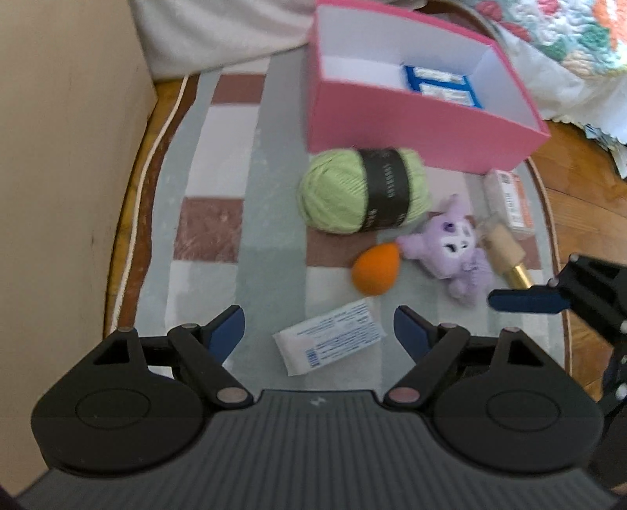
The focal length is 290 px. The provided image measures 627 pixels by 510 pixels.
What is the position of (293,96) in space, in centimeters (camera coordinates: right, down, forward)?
(-3.1, -19.4, 34.7)

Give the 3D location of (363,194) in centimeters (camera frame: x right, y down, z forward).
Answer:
(3.8, -4.1, 23.6)

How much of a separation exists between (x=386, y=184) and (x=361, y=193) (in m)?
0.023

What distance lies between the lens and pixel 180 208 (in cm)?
27.6

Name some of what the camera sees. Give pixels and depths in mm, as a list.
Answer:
- rug [219, 165]: 299 mm

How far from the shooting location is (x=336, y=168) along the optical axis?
0.785 feet

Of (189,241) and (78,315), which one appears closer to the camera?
(78,315)

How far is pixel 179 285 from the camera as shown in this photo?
251 millimetres

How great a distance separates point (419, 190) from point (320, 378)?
0.189m

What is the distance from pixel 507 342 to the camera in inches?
2.91

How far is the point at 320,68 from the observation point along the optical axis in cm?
22.2

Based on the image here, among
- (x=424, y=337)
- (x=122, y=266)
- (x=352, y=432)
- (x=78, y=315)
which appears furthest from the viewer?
(x=122, y=266)

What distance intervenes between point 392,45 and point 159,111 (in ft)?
1.139

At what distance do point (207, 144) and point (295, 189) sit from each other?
0.119 meters

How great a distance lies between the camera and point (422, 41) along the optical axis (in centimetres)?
34.2

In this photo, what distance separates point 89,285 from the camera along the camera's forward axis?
20.3cm

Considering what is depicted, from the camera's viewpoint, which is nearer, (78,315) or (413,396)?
(413,396)

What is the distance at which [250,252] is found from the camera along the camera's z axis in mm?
273
